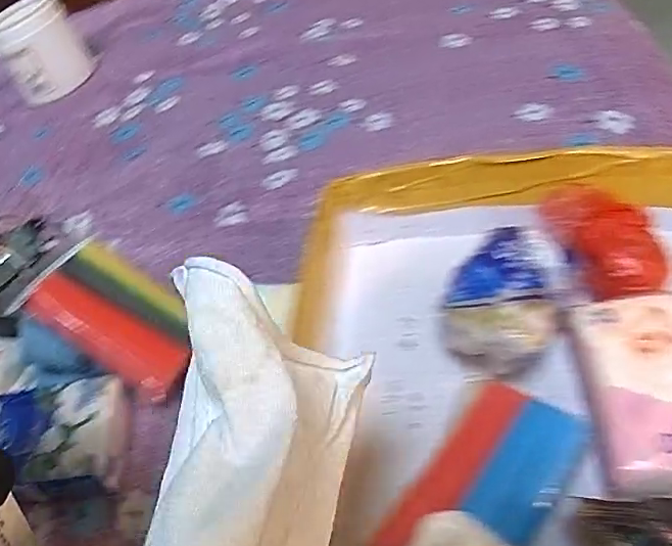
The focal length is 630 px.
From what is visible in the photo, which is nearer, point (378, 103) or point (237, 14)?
point (378, 103)

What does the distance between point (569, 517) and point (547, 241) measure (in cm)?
12.4

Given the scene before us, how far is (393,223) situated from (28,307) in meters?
0.188

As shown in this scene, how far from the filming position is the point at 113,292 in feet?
0.952

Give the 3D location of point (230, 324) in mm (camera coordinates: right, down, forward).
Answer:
(-23, 11, 137)

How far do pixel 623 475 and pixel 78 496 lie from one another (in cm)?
23.0

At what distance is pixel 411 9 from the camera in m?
0.569

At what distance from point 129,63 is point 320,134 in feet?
1.000

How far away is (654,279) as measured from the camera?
0.242 m

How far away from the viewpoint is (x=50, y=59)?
0.588 metres

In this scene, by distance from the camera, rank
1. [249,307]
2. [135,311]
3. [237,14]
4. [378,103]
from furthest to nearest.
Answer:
[237,14] → [378,103] → [135,311] → [249,307]

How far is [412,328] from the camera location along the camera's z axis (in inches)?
11.43

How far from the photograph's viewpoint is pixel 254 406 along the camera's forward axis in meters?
0.122

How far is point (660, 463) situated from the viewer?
190mm

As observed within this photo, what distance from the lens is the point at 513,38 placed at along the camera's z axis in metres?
0.494

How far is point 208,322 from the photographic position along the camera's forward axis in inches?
5.45

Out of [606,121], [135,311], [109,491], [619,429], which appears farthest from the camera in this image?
[606,121]

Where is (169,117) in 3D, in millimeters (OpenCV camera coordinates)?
(-133, -135, 508)

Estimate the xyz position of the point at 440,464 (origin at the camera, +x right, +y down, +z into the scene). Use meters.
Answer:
(0.039, 0.066, 0.216)

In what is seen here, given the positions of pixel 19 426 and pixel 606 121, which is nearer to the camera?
pixel 19 426

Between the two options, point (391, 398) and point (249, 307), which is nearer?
point (249, 307)

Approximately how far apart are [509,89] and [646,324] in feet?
0.827

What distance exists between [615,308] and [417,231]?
120mm
